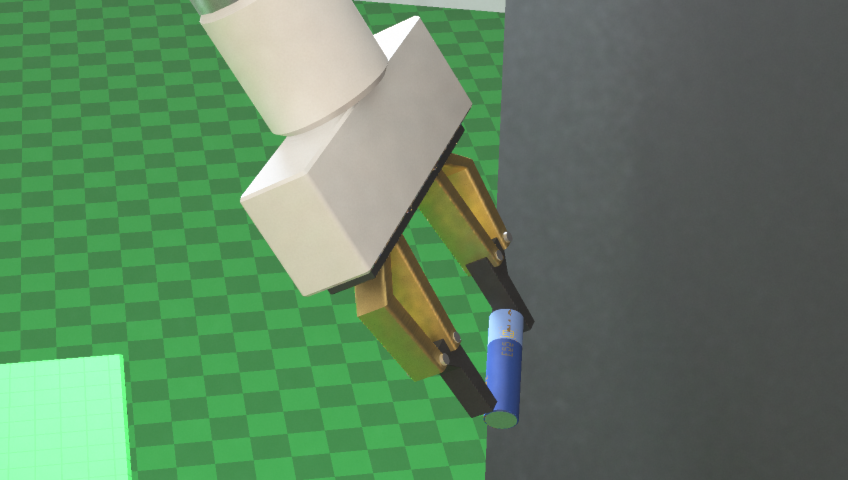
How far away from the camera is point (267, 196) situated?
0.689 m

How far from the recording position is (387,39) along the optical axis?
2.549 ft

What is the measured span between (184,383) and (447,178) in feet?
5.598

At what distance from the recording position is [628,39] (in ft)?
2.611

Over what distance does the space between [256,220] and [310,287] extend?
0.032 meters

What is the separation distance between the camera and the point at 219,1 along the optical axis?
703 mm

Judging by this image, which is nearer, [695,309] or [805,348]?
[805,348]

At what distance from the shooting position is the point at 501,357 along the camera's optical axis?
777 mm

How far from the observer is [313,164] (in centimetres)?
68.4

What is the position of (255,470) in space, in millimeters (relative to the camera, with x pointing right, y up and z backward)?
(-201, -275, -2292)

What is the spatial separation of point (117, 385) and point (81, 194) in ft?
5.961

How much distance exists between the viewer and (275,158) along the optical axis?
0.714m

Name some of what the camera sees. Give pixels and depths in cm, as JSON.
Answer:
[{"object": "battery", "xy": [504, 367], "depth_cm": 77.4}]

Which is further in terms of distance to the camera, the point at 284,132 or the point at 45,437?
the point at 45,437

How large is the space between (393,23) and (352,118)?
8.795 ft

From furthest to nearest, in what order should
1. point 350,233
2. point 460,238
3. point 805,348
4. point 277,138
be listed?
point 277,138
point 460,238
point 350,233
point 805,348

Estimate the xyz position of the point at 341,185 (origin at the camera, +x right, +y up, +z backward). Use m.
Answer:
(-0.030, 0.020, -0.695)

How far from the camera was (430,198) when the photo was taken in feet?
2.550
